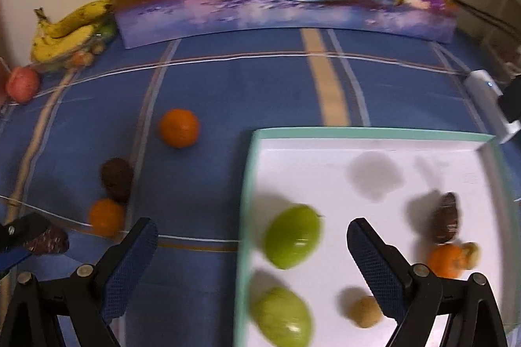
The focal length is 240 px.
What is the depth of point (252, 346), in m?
0.139
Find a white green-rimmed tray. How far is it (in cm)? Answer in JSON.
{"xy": [388, 176], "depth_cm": 19.7}
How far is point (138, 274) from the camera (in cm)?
8.1
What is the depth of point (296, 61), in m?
0.279
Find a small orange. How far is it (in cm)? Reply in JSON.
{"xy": [178, 126], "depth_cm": 21.5}
